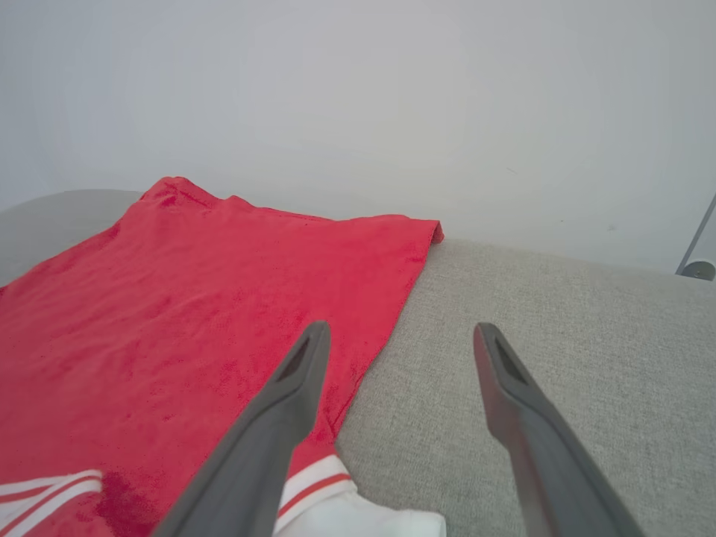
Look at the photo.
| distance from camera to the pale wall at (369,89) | 50.4 centimetres |
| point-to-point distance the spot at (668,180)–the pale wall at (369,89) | 39.5 centimetres |
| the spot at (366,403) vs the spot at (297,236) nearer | the spot at (366,403) |
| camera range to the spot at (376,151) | 55.2 centimetres |
